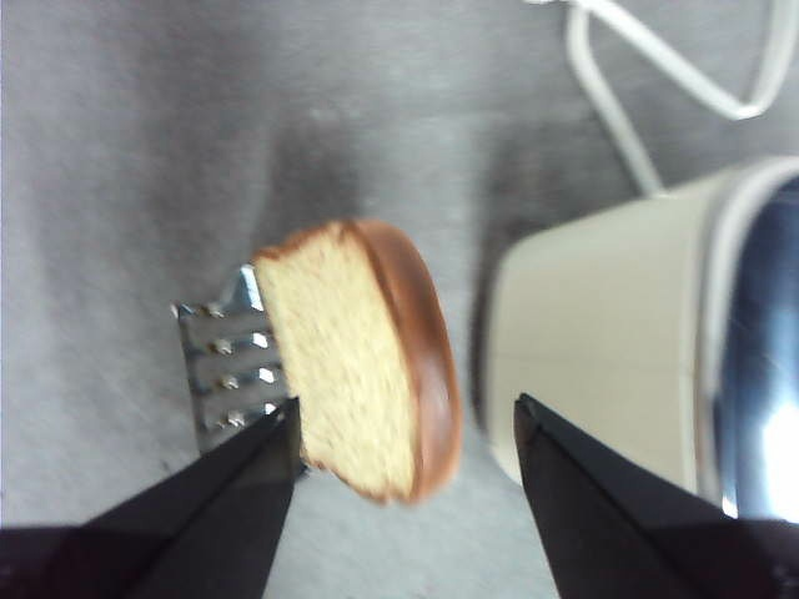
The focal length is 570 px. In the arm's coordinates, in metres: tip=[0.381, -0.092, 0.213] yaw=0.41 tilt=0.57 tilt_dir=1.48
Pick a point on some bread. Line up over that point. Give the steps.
Bread: at (362, 363)
Spot straight below the gripper: (341, 412)
Offset right in the picture ~ 0.004 m
Offset up in the picture ~ 0.018 m
Picture right, in the arm's axes = (cos(yaw), sin(yaw)) = (cos(0.41), sin(0.41)) = (0.917, 0.399)
Picture up, in the arm's axes = (-sin(yaw), cos(yaw)) = (-0.399, 0.917)
Move = offset right * picture right + offset up * picture up = 0.004 * (0.917, 0.399) + 0.018 * (-0.399, 0.917) = (-0.004, 0.018) m
Target = tip + move = (0.381, -0.092) + (-0.004, 0.018) = (0.377, -0.074) m
Distance to move = sqrt((-0.004)**2 + 0.018**2) = 0.018 m
Lined up to begin with (within 0.02 m)? 0.018 < 0.02, so yes
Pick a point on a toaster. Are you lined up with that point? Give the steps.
Toaster: at (626, 363)
Spot straight below the gripper: (341, 412)
Offset right in the picture ~ 0.098 m
Offset up in the picture ~ 0.016 m
Picture right, in the arm's axes = (cos(yaw), sin(yaw)) = (cos(0.41), sin(0.41)) = (0.917, 0.399)
Picture up, in the arm's axes = (-sin(yaw), cos(yaw)) = (-0.399, 0.917)
Move = offset right * picture right + offset up * picture up = 0.098 * (0.917, 0.399) + 0.016 * (-0.399, 0.917) = (0.083, 0.054) m
Target = tip + move = (0.381, -0.092) + (0.083, 0.054) = (0.464, -0.038) m
Distance to move = sqrt(0.083**2 + 0.054**2) = 0.099 m
Lined up (within 0.02 m)? 0.099 >= 0.02, so no
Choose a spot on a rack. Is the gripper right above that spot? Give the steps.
Rack: at (226, 368)
Spot straight below the gripper: (341, 412)
Offset right in the picture ~ -0.042 m
Offset up in the picture ~ 0.018 m
Picture right, in the arm's axes = (cos(yaw), sin(yaw)) = (cos(0.41), sin(0.41)) = (0.917, 0.399)
Picture up, in the arm's axes = (-sin(yaw), cos(yaw)) = (-0.399, 0.917)
Move = offset right * picture right + offset up * picture up = -0.042 * (0.917, 0.399) + 0.018 * (-0.399, 0.917) = (-0.046, 0.000) m
Target = tip + move = (0.381, -0.092) + (-0.046, 0.000) = (0.335, -0.092) m
Distance to move = sqrt((-0.046)**2 + 0.000**2) = 0.046 m
Lined up (within 0.02 m)? 0.046 >= 0.02, so no
